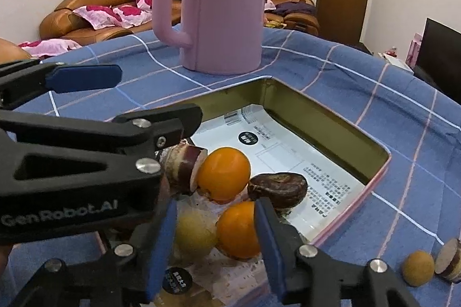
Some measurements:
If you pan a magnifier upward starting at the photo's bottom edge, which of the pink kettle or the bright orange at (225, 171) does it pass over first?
the bright orange
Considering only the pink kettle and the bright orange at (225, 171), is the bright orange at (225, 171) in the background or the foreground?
the foreground
